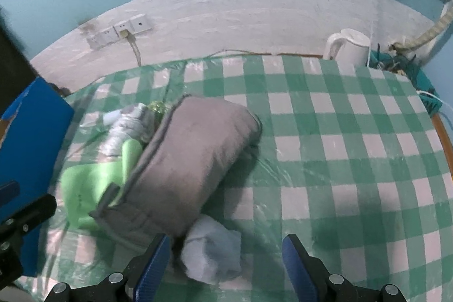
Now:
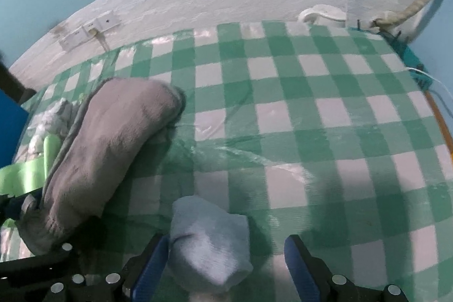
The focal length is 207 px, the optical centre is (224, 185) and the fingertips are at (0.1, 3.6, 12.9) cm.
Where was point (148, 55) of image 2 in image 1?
[219, 73]
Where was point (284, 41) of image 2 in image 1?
[337, 80]
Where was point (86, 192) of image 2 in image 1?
[194, 193]
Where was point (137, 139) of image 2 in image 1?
[237, 152]
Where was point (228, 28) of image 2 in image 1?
[291, 61]
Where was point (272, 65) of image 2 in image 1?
[329, 101]
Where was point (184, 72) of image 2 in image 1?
[258, 97]
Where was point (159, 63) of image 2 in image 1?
[233, 84]
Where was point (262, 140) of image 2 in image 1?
[329, 166]
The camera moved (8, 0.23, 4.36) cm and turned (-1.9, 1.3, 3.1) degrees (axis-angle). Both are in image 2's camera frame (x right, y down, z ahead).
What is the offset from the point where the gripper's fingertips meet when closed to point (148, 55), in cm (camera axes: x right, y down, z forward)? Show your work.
Same point in image 1: (219, 73)
Lens distortion: too large to triangulate
Estimated depth ~ 22.6 cm
Right of the camera ~ -10.3 cm
Down from the camera ~ -17.7 cm
From the fingertips = (right, down, depth) - fingertips = (-10.3, -17.7, 22.6) - (0.1, 3.6, 12.9) = (-10.4, -21.3, 9.7) cm
If I closed now, would that point be between the fingertips? no
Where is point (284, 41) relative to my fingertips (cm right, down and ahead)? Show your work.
Same point in image 1: (337, 80)
Lens distortion: too large to triangulate
Estimated depth ~ 20.1 cm
Right of the camera ~ 7.3 cm
Down from the camera ~ -17.7 cm
From the fingertips = (right, down, depth) - fingertips = (7.3, -17.7, 20.1) - (0.1, 3.6, 12.9) = (7.2, -21.3, 7.2) cm
If I closed now, would that point be between the fingertips? no
